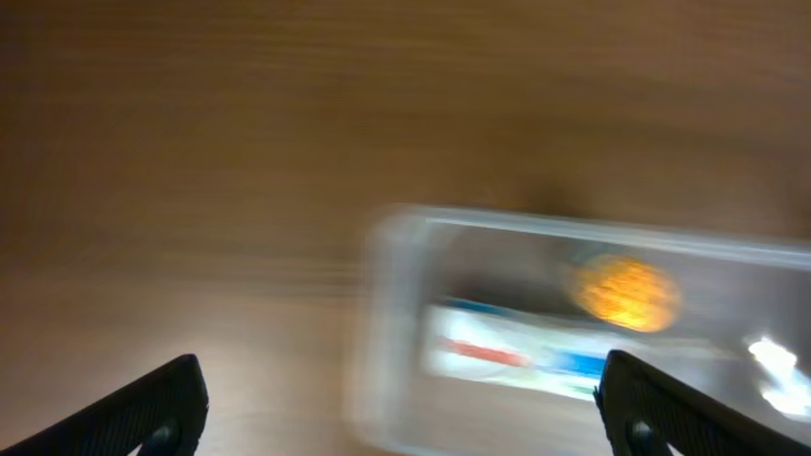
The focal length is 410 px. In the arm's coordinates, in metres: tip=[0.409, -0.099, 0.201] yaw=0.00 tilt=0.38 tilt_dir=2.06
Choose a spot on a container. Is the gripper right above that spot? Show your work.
Container: pixel (474, 271)
Spot straight below the gripper: (457, 240)
Gap right in the picture ≈ 0.013 m
Gap up in the picture ≈ -0.023 m
Picture right, in the arm's axes = (cos(yaw), sin(yaw)) = (cos(0.00), sin(0.00)) = (1.000, 0.000)
Picture up, in the arm's axes = (-sin(yaw), cos(yaw)) = (0.000, 1.000)
Move = gap right · picture right + gap up · picture up = 0.013 · (1.000, 0.000) + (-0.023) · (0.000, 1.000) = (0.013, -0.023) m
New position = tip + move = (0.409, -0.099) + (0.013, -0.023) = (0.422, -0.122) m
Distance to move = √(0.013² + (-0.023)²) = 0.026 m
Lined up (within 0.02 m)? 0.026 ≥ 0.02, so no
